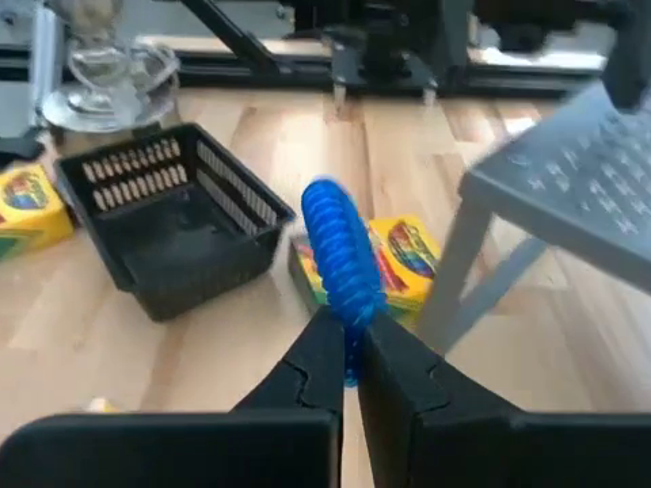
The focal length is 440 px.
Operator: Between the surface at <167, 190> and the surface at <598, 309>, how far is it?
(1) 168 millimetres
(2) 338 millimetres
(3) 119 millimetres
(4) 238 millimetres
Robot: 2
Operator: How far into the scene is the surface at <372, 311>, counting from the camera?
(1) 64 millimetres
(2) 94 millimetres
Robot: 2
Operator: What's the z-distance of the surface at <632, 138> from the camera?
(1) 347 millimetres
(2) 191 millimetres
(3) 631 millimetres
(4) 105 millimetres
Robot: 2
